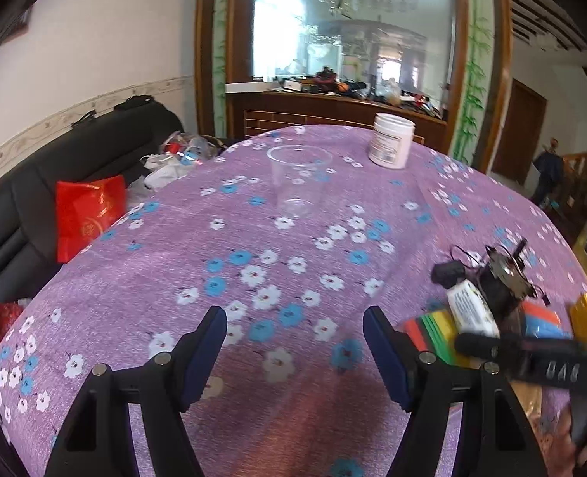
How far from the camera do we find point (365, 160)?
18.96 inches

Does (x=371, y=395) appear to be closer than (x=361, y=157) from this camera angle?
Yes

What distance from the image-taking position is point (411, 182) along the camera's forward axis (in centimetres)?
41.0

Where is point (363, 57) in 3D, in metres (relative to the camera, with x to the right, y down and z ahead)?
(0.371, -0.976, 0.971)

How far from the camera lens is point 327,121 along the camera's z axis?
1.07 m

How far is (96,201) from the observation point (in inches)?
22.07

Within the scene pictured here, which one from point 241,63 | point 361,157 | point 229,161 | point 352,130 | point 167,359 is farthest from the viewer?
point 241,63

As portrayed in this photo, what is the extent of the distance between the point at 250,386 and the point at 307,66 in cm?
149.3

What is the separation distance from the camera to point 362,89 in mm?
1034

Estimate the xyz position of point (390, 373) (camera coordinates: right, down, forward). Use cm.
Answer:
(3.6, 5.0, 7.3)

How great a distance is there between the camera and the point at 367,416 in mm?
118

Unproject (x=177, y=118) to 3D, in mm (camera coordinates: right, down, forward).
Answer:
(-687, -714, 1170)

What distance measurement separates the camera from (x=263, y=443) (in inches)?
4.05

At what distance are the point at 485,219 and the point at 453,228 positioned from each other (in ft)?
0.40

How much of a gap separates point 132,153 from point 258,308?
1.13 m

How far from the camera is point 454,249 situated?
25.4 cm

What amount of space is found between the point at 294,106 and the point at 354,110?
0.31 metres

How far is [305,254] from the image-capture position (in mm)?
241

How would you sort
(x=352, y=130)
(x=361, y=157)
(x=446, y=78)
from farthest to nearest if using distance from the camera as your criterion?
(x=446, y=78)
(x=352, y=130)
(x=361, y=157)

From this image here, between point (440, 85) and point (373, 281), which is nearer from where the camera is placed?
point (373, 281)

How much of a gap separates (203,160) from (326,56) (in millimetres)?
904

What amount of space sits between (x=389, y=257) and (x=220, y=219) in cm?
20.1

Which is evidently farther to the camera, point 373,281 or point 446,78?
point 446,78
